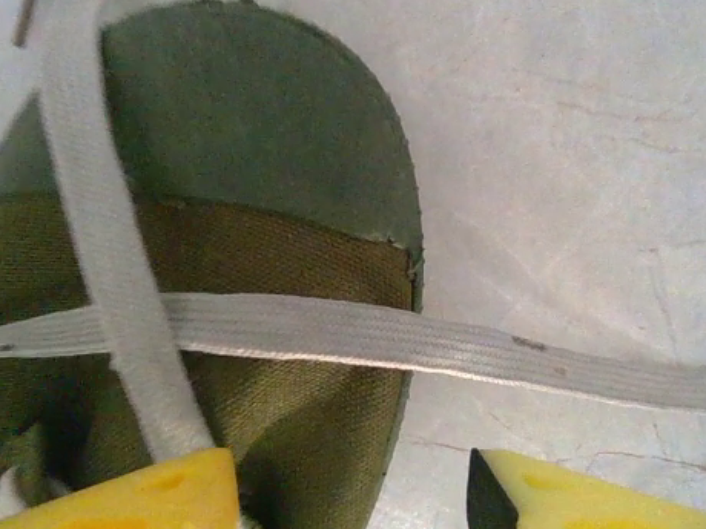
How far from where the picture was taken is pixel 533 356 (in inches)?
5.73

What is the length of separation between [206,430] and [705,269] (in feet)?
0.392

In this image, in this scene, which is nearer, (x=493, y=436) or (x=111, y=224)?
(x=111, y=224)

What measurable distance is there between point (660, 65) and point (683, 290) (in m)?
0.053

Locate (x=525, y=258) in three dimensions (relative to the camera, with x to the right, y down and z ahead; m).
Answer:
(0.042, -0.002, 0.146)

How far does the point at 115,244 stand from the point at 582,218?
0.104m

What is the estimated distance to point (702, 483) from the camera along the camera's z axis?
0.506 feet

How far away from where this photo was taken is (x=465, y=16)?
0.447 feet

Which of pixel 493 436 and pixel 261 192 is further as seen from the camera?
pixel 493 436

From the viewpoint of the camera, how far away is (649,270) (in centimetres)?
14.5

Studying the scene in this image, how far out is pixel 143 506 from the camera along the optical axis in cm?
7.2

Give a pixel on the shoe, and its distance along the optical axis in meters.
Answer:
(258, 98), 0.105 meters

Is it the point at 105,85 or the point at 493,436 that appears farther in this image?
the point at 493,436

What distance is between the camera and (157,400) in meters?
0.102

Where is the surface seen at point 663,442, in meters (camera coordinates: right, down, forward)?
(0.078, 0.045, 0.153)

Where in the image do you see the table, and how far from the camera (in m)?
(626,83), 0.137 m

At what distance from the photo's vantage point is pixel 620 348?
149 mm

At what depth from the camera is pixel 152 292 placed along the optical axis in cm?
10.2
